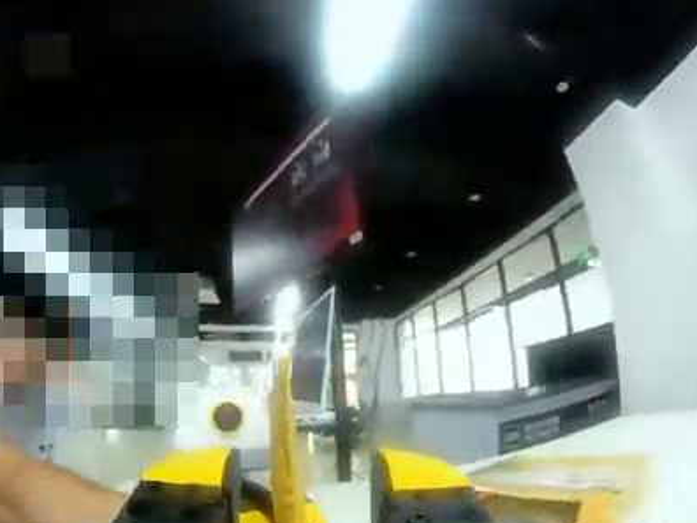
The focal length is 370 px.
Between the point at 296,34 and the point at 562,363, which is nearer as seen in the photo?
the point at 296,34

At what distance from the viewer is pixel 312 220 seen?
0.744 meters

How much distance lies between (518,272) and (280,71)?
11.160 ft

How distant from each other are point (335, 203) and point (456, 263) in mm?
4144

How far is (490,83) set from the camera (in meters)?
2.172

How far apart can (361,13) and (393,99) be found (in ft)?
2.845

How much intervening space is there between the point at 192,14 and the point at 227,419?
6.715 ft

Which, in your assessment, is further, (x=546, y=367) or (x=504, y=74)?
(x=546, y=367)

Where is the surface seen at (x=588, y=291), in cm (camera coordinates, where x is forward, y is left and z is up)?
(305.6, -235.8, -26.6)

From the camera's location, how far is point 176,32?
5.217ft

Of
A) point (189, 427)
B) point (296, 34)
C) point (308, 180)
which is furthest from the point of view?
point (296, 34)

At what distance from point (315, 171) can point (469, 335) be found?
443.7 centimetres

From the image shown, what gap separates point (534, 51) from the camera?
1.898m

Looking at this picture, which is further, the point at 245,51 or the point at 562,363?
the point at 562,363

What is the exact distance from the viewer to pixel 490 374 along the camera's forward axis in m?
4.236

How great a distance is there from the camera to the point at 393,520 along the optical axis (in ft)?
0.218

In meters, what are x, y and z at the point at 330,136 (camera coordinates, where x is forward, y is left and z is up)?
(0.731, 0.034, 0.257)

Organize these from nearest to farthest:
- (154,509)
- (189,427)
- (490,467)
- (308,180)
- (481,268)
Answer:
1. (154,509)
2. (189,427)
3. (490,467)
4. (308,180)
5. (481,268)

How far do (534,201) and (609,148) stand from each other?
1.237m

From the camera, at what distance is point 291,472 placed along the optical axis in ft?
0.447

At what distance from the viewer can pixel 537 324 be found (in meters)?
3.672

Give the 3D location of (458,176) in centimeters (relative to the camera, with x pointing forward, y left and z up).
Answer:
(306.1, -96.3, 72.8)

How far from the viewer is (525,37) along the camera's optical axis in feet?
5.928
